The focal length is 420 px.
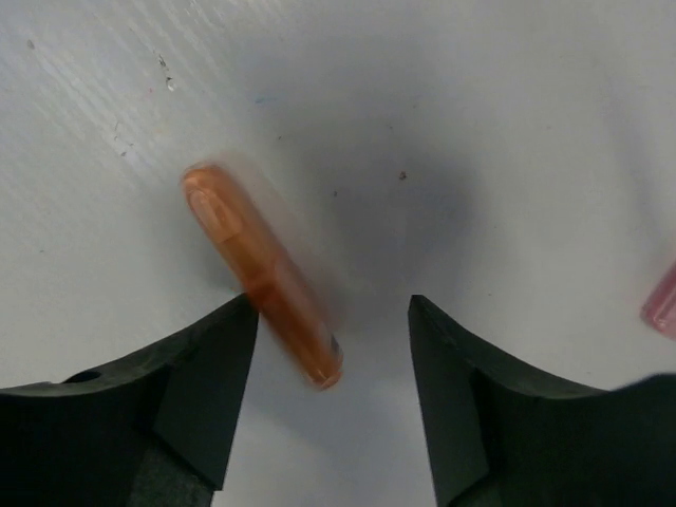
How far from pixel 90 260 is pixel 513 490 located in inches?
5.56

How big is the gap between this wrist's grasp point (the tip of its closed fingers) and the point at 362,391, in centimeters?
5.4

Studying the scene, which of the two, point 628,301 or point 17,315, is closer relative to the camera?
point 17,315

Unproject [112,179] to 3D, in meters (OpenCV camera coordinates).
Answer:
(-0.073, -0.022, 0.128)

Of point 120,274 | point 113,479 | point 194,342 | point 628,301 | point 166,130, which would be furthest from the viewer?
point 628,301

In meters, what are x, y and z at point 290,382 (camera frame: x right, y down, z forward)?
(-0.024, 0.056, 0.174)

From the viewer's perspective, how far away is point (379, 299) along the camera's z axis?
0.519 ft

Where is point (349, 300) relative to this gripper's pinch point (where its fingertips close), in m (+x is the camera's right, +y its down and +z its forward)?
(0.006, 0.000, 0.008)

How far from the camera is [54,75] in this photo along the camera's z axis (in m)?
0.113

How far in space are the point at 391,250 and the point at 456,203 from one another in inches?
1.11

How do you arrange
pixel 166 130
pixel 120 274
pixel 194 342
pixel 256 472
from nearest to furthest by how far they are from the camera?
1. pixel 194 342
2. pixel 166 130
3. pixel 120 274
4. pixel 256 472

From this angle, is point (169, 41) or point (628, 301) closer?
point (169, 41)

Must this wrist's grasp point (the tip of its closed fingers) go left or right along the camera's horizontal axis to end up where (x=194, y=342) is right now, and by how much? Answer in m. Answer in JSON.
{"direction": "left", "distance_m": 0.030}

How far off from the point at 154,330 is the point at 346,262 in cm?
7.7

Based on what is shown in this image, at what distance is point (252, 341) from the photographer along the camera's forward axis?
14.2 centimetres

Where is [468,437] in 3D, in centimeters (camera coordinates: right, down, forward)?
(2.2, 3.4, 7.4)

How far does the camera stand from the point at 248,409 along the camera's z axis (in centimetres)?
17.9

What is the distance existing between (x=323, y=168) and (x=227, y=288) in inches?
2.23

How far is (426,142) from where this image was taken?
0.132 metres

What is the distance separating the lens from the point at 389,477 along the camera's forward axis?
0.693 ft

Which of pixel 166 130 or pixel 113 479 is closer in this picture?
pixel 113 479

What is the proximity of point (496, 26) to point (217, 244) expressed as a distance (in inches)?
4.10

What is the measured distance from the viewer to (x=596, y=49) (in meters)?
0.123

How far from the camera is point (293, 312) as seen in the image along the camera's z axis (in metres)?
0.137

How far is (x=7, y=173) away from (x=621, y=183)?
0.201 m

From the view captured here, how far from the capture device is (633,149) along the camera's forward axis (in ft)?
0.456

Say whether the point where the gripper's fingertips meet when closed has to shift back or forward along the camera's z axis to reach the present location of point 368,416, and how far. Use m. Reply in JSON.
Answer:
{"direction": "forward", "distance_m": 0.039}
